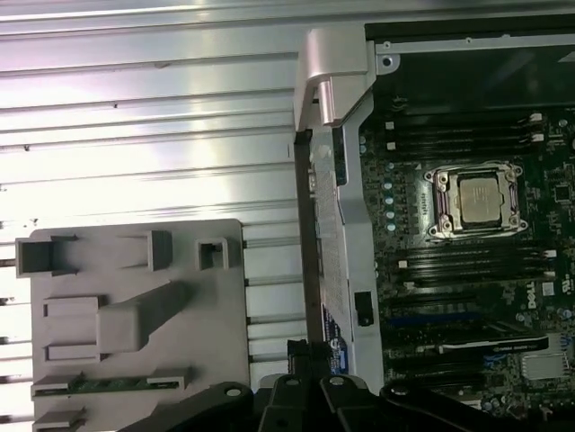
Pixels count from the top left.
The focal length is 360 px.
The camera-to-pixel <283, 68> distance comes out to 38 centimetres.
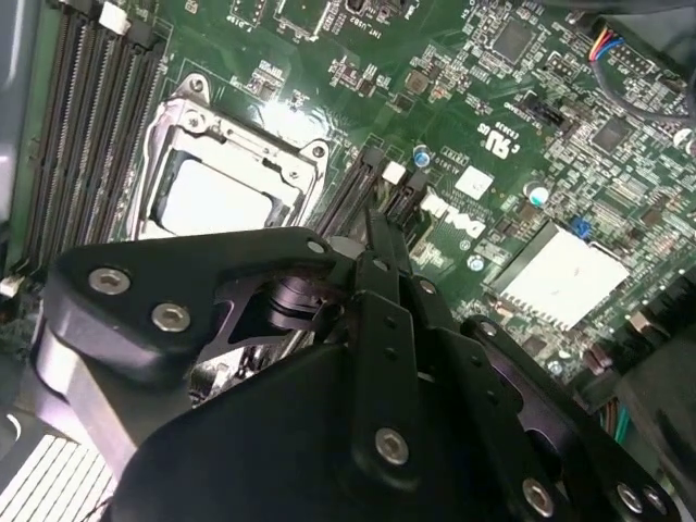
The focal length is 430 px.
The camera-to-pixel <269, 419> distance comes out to 7 centimetres.
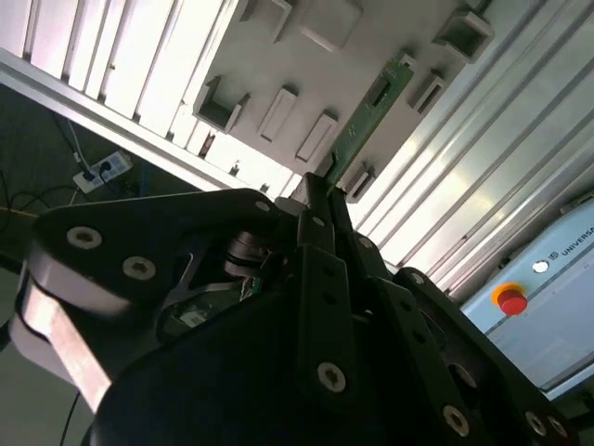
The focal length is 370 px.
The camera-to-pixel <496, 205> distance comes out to 42 centimetres.
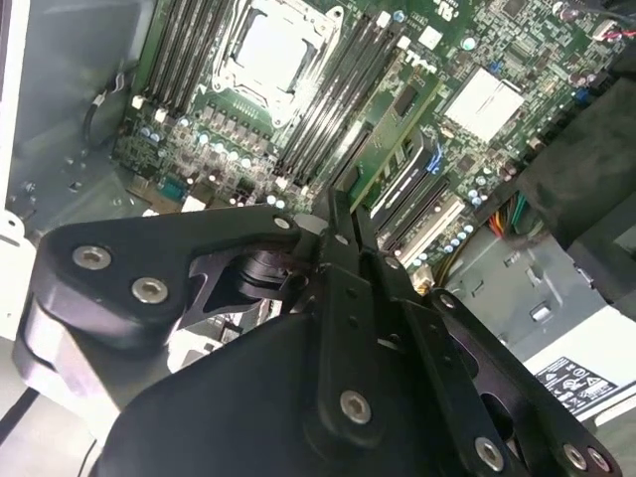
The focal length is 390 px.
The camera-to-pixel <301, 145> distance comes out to 34 centimetres.
